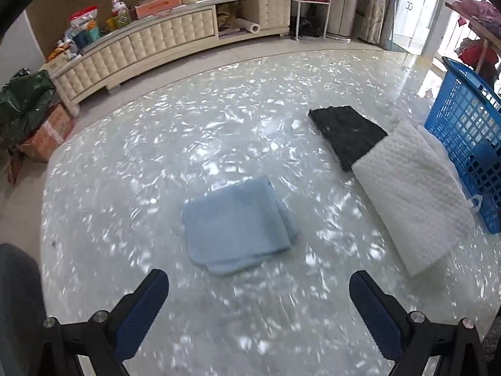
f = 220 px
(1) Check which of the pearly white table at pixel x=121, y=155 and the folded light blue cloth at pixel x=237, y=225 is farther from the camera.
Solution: The pearly white table is deeper.
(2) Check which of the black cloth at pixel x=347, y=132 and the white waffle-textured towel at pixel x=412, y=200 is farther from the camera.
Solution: The black cloth is deeper.
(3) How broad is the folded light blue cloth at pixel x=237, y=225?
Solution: Something like 9.8 cm.
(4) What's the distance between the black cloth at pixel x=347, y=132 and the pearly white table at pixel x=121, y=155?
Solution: About 28.4 cm apart.
